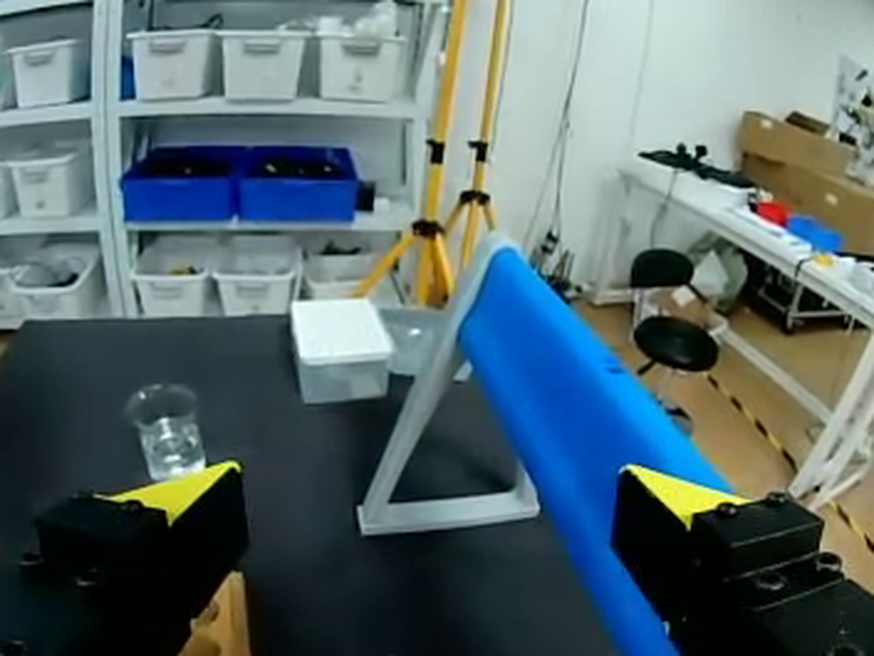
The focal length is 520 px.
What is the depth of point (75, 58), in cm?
139.9
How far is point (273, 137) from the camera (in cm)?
216.9
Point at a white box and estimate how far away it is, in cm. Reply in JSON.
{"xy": [342, 350], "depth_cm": 56.8}
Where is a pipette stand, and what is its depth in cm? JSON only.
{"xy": [560, 429], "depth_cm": 22.0}
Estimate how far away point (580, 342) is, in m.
0.23
